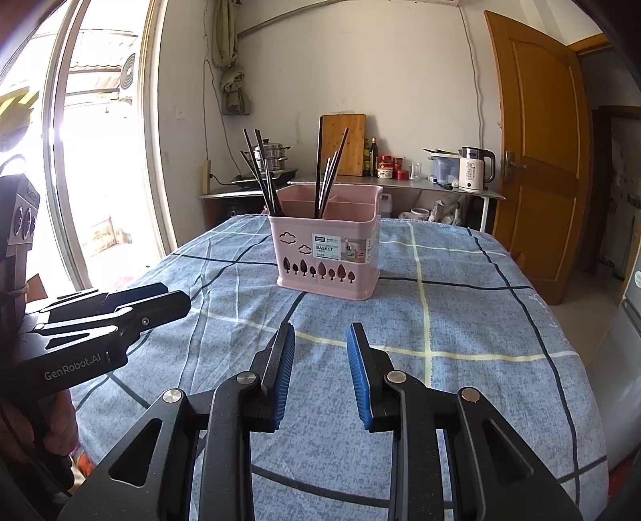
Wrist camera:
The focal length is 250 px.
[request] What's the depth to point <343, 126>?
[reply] approximately 1.47 m
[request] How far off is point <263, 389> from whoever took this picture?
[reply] approximately 0.07 m
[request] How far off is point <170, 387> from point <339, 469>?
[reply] approximately 0.18 m
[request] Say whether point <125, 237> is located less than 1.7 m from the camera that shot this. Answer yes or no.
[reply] no
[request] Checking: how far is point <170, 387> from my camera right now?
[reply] approximately 0.20 m
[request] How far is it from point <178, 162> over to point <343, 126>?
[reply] approximately 1.10 m
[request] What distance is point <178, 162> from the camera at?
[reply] approximately 1.24 m
